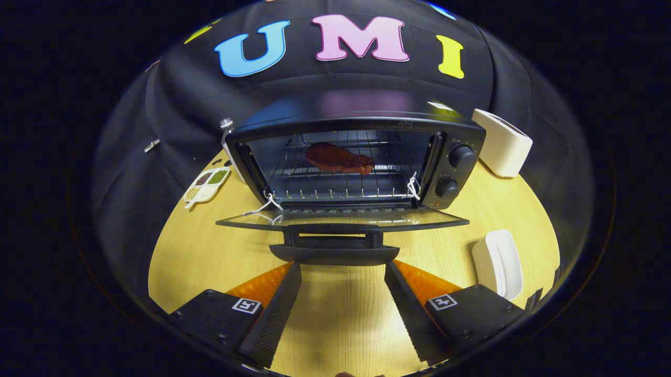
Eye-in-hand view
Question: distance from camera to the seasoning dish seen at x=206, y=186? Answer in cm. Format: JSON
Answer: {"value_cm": 38.0}

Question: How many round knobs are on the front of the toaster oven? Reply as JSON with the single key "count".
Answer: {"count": 2}

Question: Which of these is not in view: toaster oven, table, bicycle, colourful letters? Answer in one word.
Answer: Bicycle

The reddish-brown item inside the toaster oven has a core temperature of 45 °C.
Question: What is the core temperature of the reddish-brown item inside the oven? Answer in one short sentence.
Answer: Its core temperature is 45 °C.

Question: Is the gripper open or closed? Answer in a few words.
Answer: The gripper is open.

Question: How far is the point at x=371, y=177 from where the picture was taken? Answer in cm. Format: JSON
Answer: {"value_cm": 32.5}

